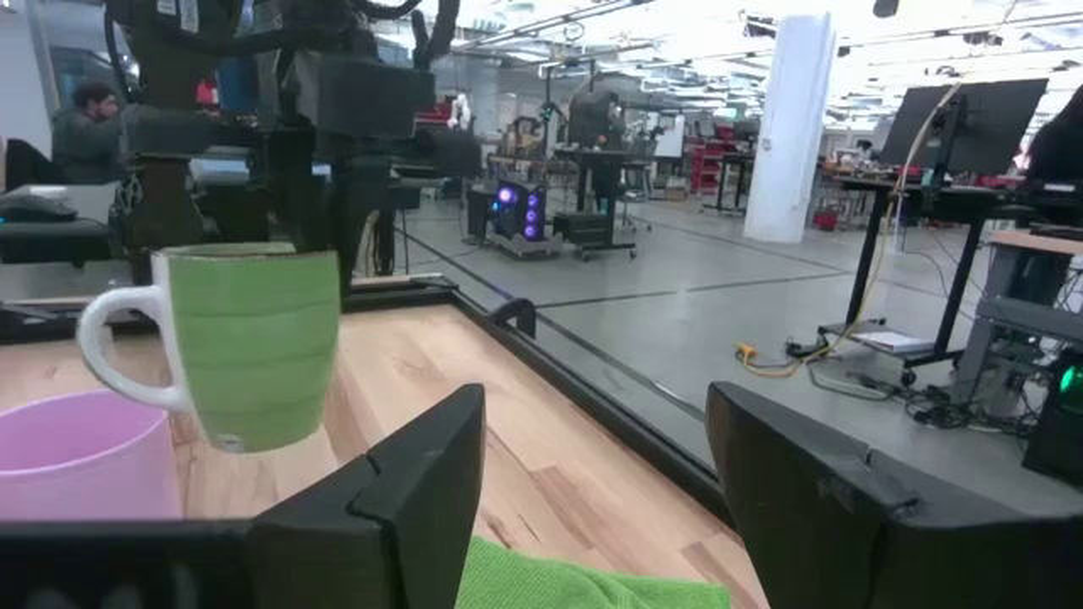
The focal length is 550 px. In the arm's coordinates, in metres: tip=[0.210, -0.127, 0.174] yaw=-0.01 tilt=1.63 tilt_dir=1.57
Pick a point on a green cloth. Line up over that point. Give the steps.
Green cloth: at (510, 581)
Spot straight below the gripper: below the image
Error right in the image ≈ -0.008 m
Error up in the image ≈ 0.106 m
Image right, in the arm's axes = (cos(yaw), sin(yaw)) = (cos(-0.01), sin(-0.01)) = (1.000, -0.010)
Image up, in the arm's axes = (-sin(yaw), cos(yaw)) = (0.010, 1.000)
Move = error right × image right + error up × image up = -0.008 × (1.000, -0.010) + 0.106 × (0.010, 1.000) = (-0.007, 0.106) m
Goal = tip + move = (0.210, -0.127) + (-0.007, 0.106) = (0.203, -0.021) m
Length of the move = √((-0.007)² + 0.106²) = 0.106 m
Already lined up (within 0.02 m)? 0.106 ≥ 0.02, so no
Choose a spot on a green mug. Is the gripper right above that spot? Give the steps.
Green mug: at (239, 301)
Spot straight below the gripper: below the image
Error right in the image ≈ -0.150 m
Error up in the image ≈ 0.149 m
Image right, in the arm's axes = (cos(yaw), sin(yaw)) = (cos(-0.01), sin(-0.01)) = (1.000, -0.010)
Image up, in the arm's axes = (-sin(yaw), cos(yaw)) = (0.010, 1.000)
Move = error right × image right + error up × image up = -0.150 × (1.000, -0.010) + 0.149 × (0.010, 1.000) = (-0.149, 0.150) m
Goal = tip + move = (0.210, -0.127) + (-0.149, 0.150) = (0.061, 0.023) m
Length of the move = √((-0.149)² + 0.150²) = 0.211 m
Lined up (within 0.02 m)? 0.211 ≥ 0.02, so no
